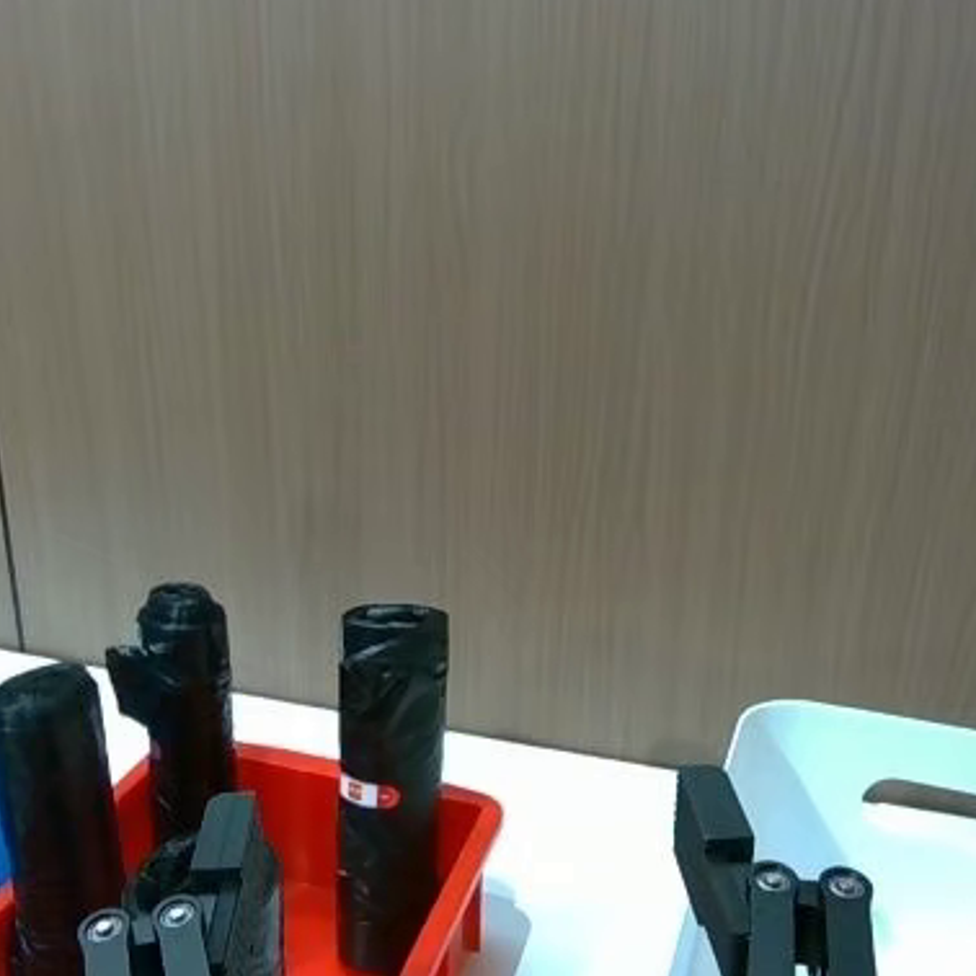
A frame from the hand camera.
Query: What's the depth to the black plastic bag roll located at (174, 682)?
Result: 442 millimeters
